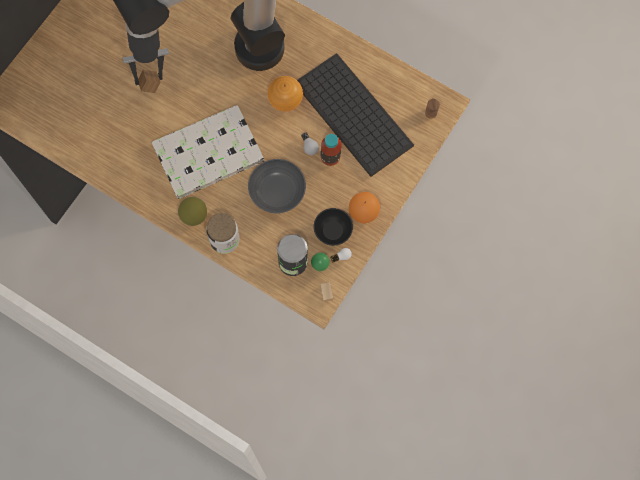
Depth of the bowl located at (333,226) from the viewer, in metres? 2.36
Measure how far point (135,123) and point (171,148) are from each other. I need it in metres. 0.12
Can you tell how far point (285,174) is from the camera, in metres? 2.40
